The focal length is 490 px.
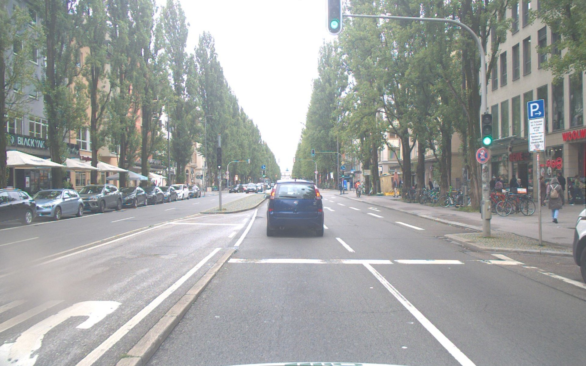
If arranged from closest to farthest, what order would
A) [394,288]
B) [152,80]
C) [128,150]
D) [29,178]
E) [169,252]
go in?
[394,288]
[169,252]
[29,178]
[128,150]
[152,80]

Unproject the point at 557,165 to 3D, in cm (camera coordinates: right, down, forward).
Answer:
(1620, -88, 3076)

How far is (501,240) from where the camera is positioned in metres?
12.6

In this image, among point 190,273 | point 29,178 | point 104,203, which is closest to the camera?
point 190,273

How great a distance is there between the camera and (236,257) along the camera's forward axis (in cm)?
1007

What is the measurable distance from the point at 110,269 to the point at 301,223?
6.14m

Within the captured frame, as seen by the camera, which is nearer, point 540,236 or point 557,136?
point 540,236

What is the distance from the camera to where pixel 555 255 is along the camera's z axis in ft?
35.1

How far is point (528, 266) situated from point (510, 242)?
10.6 feet

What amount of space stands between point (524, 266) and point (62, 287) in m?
7.93

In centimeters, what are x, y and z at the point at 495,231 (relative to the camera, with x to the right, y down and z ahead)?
(594, 148, 1480)

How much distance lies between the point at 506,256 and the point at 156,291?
292 inches

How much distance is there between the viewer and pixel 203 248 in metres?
11.4

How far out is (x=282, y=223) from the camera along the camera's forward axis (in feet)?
44.6

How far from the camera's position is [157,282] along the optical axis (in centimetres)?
739

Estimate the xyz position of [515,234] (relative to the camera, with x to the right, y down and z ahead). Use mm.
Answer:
(6294, 1497, 14282)

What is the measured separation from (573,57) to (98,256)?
44.9 ft

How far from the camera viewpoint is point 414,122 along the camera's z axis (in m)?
33.6

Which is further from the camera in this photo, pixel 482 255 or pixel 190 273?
pixel 482 255

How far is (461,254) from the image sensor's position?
35.0ft

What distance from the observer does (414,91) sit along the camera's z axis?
34128mm

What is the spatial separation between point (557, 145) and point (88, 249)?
94.7 ft

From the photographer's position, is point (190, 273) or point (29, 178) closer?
point (190, 273)
